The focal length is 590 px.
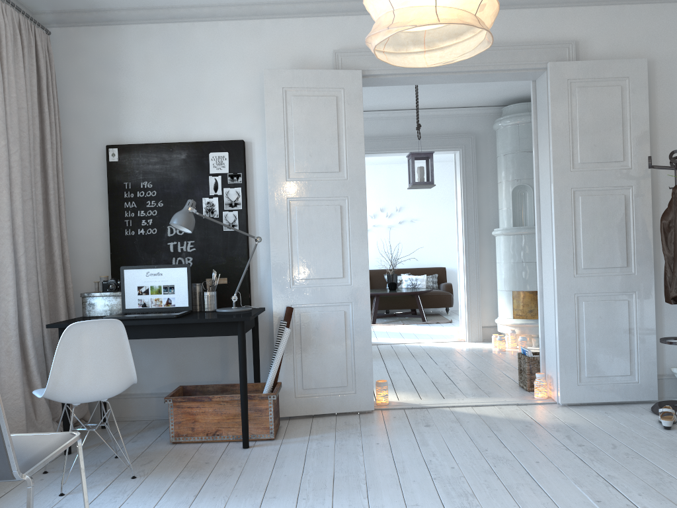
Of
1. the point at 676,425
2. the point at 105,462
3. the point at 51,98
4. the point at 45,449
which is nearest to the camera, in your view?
the point at 45,449

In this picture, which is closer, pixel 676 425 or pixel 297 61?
pixel 676 425

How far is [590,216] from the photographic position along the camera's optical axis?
3.98 m

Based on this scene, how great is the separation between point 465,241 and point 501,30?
3308 mm

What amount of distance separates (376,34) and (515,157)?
5529 millimetres

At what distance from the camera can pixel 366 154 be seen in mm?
7098

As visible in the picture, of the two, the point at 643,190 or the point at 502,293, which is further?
the point at 502,293

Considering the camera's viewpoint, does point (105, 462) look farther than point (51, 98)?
No

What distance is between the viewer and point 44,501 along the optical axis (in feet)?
8.91

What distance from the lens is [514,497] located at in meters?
2.57

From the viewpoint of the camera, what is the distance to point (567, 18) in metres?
4.06

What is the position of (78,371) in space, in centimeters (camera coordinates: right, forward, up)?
(-124, 280, -51)

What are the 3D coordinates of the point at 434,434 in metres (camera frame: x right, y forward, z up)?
(0.57, 3.50, -1.01)

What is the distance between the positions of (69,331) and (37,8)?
97.2 inches

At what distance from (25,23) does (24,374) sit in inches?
85.2

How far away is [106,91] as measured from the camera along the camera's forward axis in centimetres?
408

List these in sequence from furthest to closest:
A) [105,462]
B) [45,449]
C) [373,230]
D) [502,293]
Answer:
[373,230]
[502,293]
[105,462]
[45,449]

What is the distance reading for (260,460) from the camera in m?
3.16

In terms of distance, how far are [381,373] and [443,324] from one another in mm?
3776

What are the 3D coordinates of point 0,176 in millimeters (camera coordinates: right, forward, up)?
(-1893, 3288, 492)

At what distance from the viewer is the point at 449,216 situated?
436 inches

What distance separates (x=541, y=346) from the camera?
14.3 feet

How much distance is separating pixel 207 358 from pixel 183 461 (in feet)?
3.29
